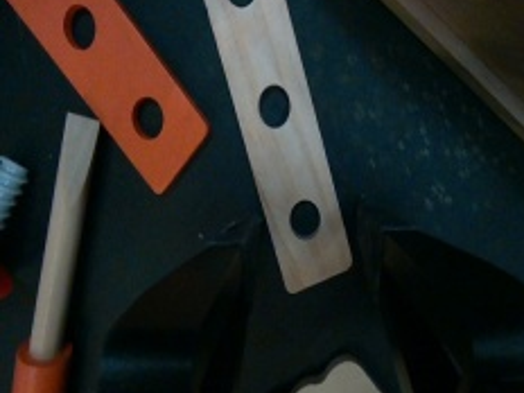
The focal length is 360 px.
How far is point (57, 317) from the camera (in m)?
0.139
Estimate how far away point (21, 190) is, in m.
0.141
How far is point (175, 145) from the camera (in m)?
0.136
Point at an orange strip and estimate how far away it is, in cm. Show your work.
Position in the image: (93, 44)
Opposite edges: (56, 63), (123, 13)
Apparent size = √((123 - 56)² + (63 - 13)²) = 84 px
Real size ≈ 3.0 cm
Depth = focal length · real size / apparent size = 360 · 3.0 / 84 = 12.9 cm
